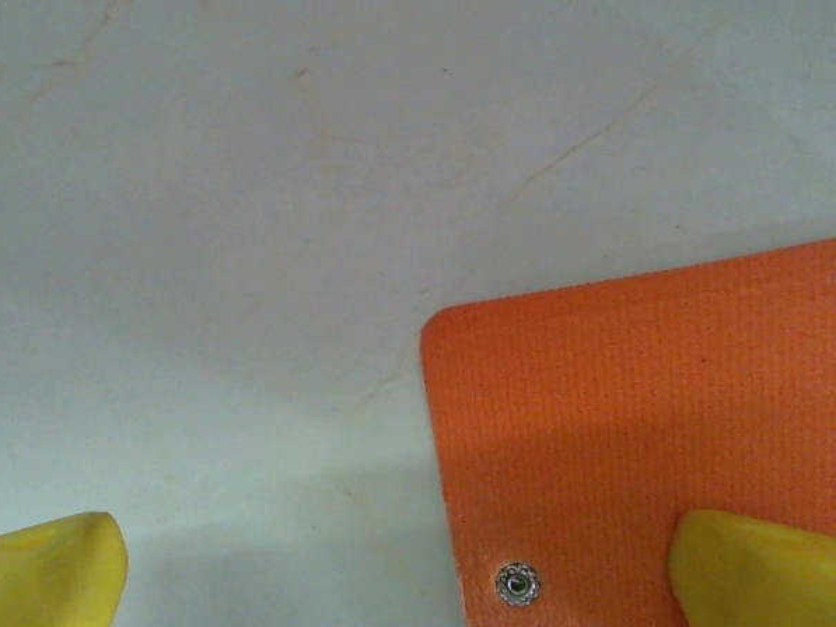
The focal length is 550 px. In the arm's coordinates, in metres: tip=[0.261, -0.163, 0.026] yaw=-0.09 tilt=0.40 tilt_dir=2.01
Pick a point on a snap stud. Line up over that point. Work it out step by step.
Snap stud: at (516, 582)
Spot straight below the gripper: (410, 510)
Error right in the image ≈ 0.020 m
Error up in the image ≈ -0.011 m
Image right, in the arm's axes = (cos(yaw), sin(yaw)) = (cos(-0.09), sin(-0.09)) = (0.996, -0.090)
Image up, in the arm's axes = (-sin(yaw), cos(yaw)) = (0.090, 0.996)
Move = error right * image right + error up * image up = 0.020 * (0.996, -0.090) + (-0.011) * (0.090, 0.996) = (0.019, -0.013) m
Target = tip + move = (0.261, -0.163) + (0.019, -0.013) = (0.280, -0.176) m
Length of the move = sqrt(0.019^2 + (-0.013)^2) = 0.023 m
Lined up to begin with (within 0.02 m)? 0.023 >= 0.02, so no
